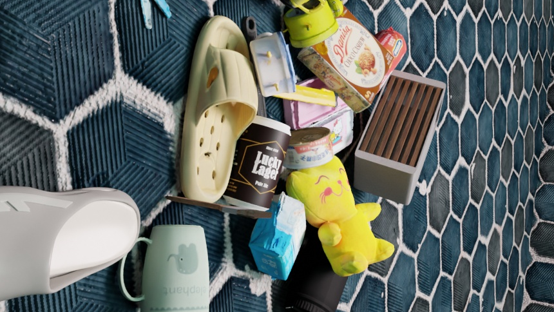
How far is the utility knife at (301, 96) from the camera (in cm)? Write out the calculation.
Opposite edges: (274, 95), (336, 105)
Real size across the line of sight ≈ 10.0 cm
Size in the image = √((336 − 274)² + (105 − 95)²) = 63 px
Focal length ≈ 590 px
Depth = focal length × real size ÷ size in the image = 590 × 10.0 ÷ 63 = 93.7 cm
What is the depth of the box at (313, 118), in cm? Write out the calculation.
Opposite edges: (283, 100), (339, 152)
Real size across the line of sight ≈ 13.5 cm
Size in the image = √((339 − 283)² + (152 − 100)²) = 76 px
Depth = focal length × real size ÷ size in the image = 590 × 13.5 ÷ 76 = 104.8 cm
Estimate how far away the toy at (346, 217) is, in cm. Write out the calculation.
Opposite edges: (302, 169), (363, 271)
Real size across the line of sight ≈ 19.4 cm
Size in the image = √((363 − 302)² + (271 − 169)²) = 119 px
Depth = focal length × real size ÷ size in the image = 590 × 19.4 ÷ 119 = 96.2 cm
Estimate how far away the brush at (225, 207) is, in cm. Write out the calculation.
Opposite edges: (169, 200), (271, 214)
Real size across the line of sight ≈ 12.7 cm
Size in the image = √((271 − 169)² + (214 − 200)²) = 103 px
Depth = focal length × real size ÷ size in the image = 590 × 12.7 ÷ 103 = 72.7 cm
